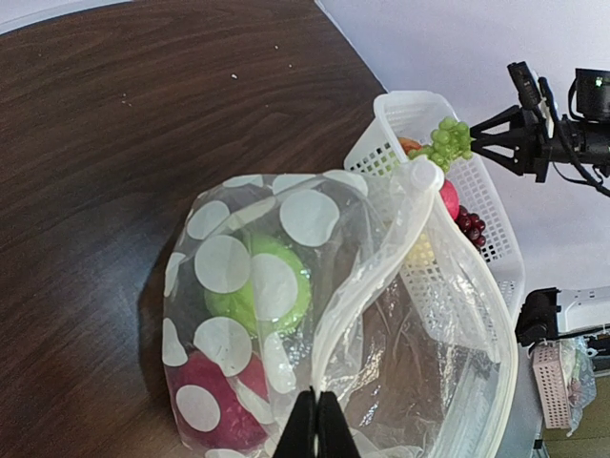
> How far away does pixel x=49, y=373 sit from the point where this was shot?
Around 0.155 meters.
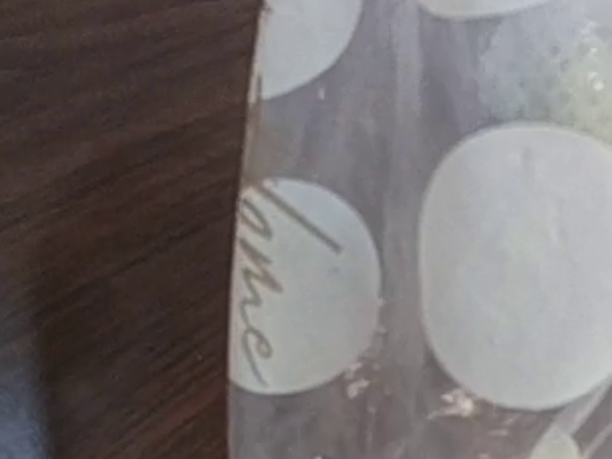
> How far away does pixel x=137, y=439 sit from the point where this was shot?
Around 0.178 meters.
